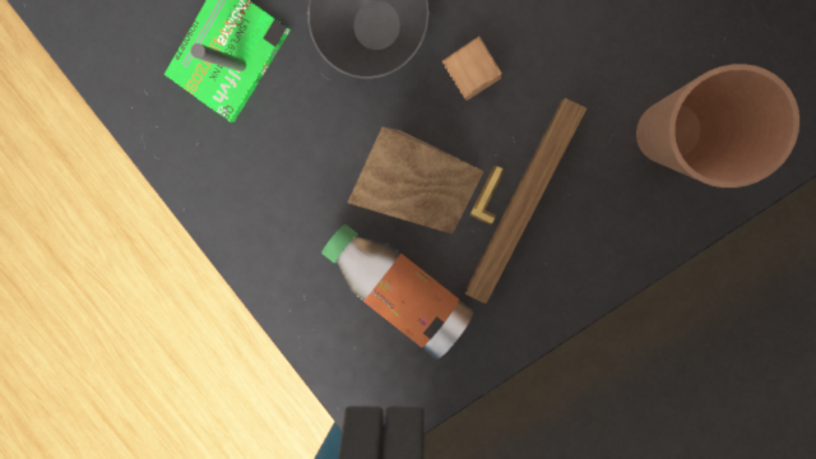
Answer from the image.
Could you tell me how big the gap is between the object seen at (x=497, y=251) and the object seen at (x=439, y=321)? about 0.7 centimeters
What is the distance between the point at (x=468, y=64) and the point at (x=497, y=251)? about 14.2 centimeters
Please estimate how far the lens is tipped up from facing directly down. about 11°
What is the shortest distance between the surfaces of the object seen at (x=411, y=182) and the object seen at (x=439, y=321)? about 2.6 centimeters
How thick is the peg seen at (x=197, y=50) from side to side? about 1.0 centimeters
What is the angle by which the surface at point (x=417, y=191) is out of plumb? about 44°
